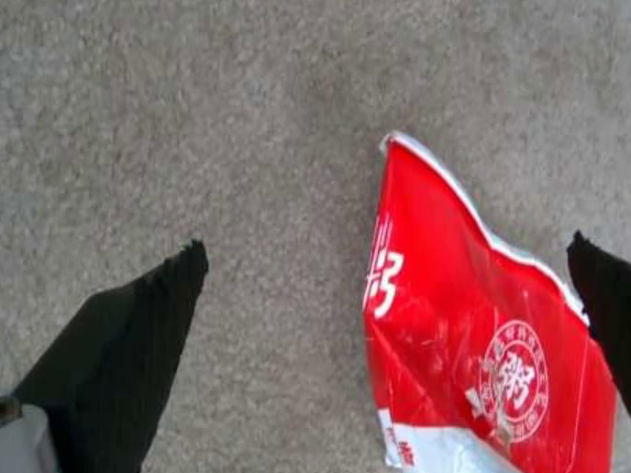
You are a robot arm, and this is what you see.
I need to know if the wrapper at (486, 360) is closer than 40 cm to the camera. Yes
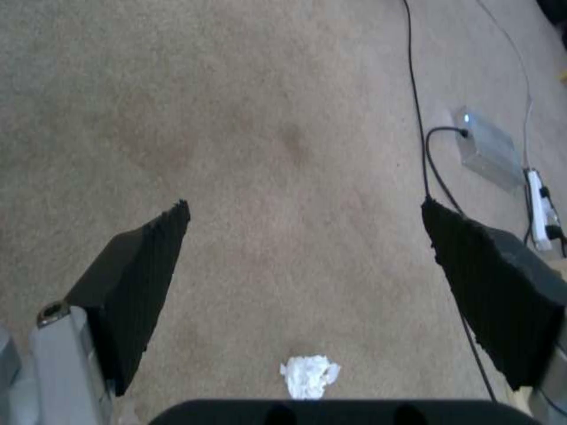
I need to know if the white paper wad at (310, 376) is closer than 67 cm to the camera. Yes
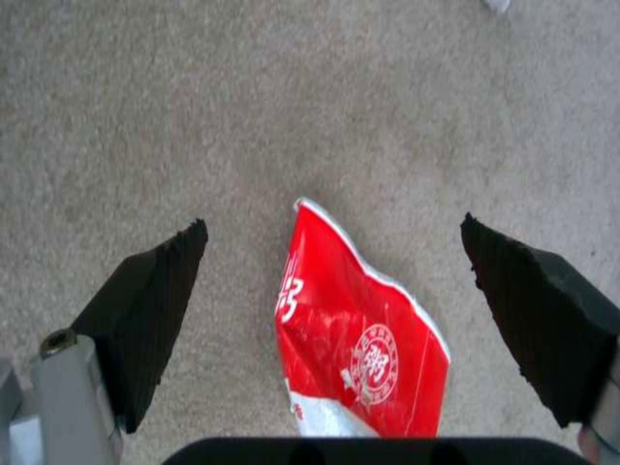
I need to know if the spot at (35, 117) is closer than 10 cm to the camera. No
